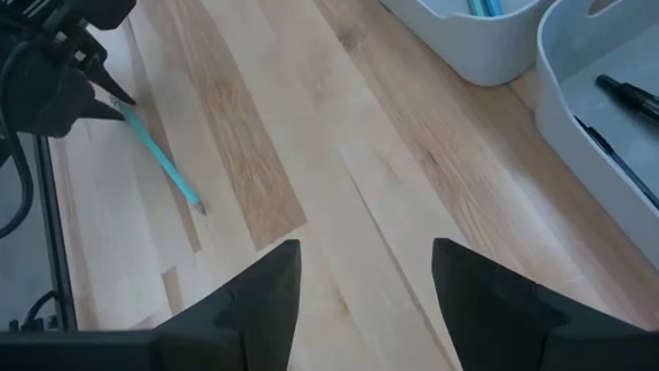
What depth would a depth sensor at the camera report for the surface at [185, 230]? Answer in mm. Return JSON. Answer: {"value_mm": 305}
Depth to the surface at [479, 115], please. Answer in mm. Return JSON. Answer: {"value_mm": 245}
how far away is the surface at [398, 216] from the camera in this shot
Answer in mm. Return JSON. Answer: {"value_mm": 247}
What's the straight distance from the surface at [398, 216] over to the surface at [181, 251]? Answer in mm. Return JSON. Answer: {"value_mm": 178}
